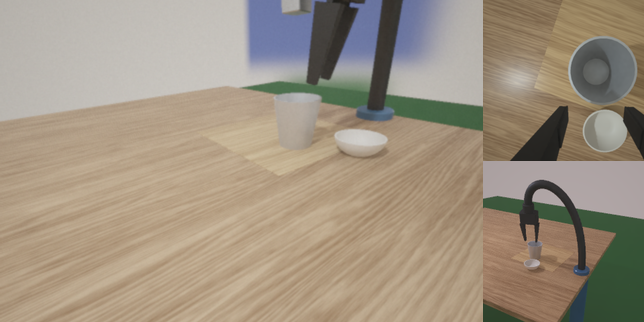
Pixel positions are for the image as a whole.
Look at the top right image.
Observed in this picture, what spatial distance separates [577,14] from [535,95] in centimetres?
20.0

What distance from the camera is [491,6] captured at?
0.263 metres

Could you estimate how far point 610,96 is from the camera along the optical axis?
14.1cm

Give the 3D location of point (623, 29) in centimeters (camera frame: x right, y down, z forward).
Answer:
(12.9, -10.8, 20.1)

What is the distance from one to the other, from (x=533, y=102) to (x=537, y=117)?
0.118 ft

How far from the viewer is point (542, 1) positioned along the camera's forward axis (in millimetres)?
237

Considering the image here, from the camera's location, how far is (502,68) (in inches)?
10.60

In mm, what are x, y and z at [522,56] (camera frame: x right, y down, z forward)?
(-87, -54, 256)

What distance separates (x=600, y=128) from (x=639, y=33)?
0.737 ft

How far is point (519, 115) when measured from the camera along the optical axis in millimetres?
269

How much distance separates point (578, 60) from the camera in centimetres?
16.3

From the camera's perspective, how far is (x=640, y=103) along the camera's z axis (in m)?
0.203

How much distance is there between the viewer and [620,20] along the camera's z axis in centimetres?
20.1

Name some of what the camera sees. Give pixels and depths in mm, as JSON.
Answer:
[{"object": "bowl", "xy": [604, 130], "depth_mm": 221}, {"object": "cup", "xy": [602, 70], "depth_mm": 213}]
